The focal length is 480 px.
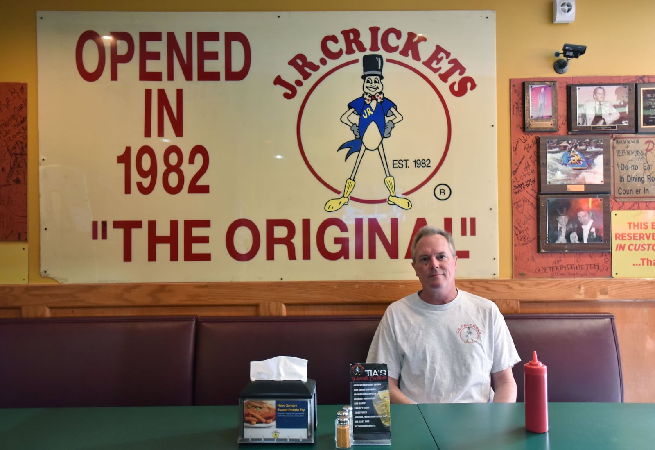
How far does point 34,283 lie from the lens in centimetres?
260

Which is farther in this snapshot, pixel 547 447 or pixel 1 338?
pixel 1 338

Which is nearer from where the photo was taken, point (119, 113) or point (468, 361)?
point (468, 361)

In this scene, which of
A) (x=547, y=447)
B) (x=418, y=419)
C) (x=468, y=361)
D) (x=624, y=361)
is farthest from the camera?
(x=624, y=361)

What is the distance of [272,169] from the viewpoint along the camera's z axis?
2619mm

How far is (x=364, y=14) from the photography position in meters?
2.63

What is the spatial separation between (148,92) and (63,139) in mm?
525

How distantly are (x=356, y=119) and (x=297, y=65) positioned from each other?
0.44m

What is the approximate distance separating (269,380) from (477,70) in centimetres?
203

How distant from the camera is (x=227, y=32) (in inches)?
103

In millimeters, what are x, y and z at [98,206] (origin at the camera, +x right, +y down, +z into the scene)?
(-1233, -98, 2604)

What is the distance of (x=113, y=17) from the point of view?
8.60 feet

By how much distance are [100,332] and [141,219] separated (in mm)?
612

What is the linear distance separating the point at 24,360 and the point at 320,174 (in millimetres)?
1714

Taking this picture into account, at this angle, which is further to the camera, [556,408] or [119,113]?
[119,113]

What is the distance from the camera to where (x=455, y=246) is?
8.45 feet

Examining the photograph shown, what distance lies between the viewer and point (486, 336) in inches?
82.4

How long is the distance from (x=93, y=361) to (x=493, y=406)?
185cm

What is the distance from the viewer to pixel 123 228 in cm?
260

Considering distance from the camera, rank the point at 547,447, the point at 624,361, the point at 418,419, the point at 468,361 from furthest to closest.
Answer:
the point at 624,361, the point at 468,361, the point at 418,419, the point at 547,447

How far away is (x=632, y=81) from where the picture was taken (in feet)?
8.63

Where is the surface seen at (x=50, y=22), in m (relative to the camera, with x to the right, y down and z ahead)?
(-1.50, -1.09, 2.61)

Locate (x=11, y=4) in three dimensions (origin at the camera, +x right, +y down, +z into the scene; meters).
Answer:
(-1.72, -1.20, 2.63)
